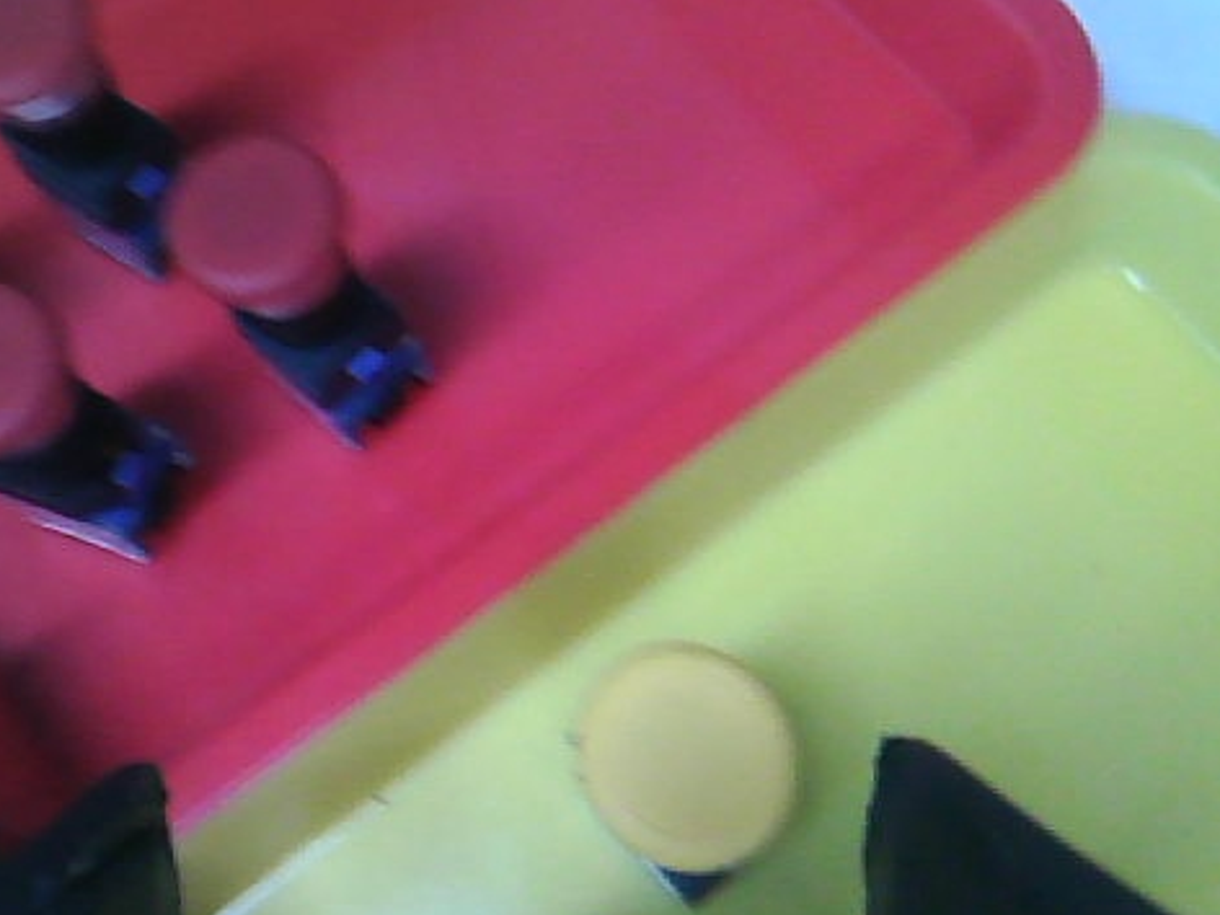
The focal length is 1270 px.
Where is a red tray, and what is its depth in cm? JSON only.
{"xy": [647, 158], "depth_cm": 34.8}
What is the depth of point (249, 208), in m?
0.266
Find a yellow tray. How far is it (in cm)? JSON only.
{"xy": [1030, 533], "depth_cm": 30.5}
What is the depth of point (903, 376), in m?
0.317
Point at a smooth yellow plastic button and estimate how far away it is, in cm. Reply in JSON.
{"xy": [686, 740], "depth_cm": 22.1}
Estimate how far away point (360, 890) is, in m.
0.294
